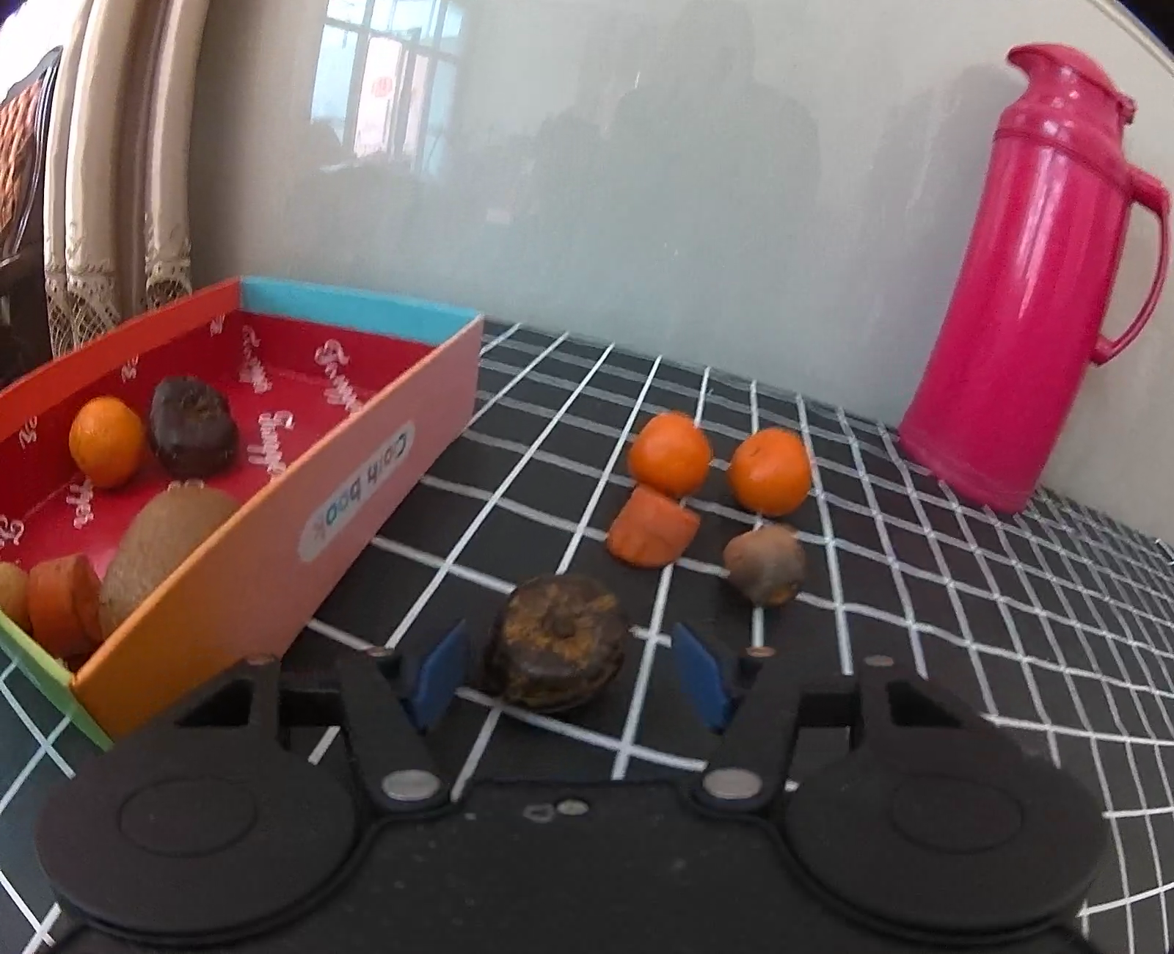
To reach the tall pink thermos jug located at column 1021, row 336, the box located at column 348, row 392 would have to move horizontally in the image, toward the right.
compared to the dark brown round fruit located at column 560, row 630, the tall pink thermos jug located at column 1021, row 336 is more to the right in this shot.
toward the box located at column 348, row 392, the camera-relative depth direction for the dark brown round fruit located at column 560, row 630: farther
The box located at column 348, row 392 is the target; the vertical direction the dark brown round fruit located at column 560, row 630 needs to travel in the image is up.
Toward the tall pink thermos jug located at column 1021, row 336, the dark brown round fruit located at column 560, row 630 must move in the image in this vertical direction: up.
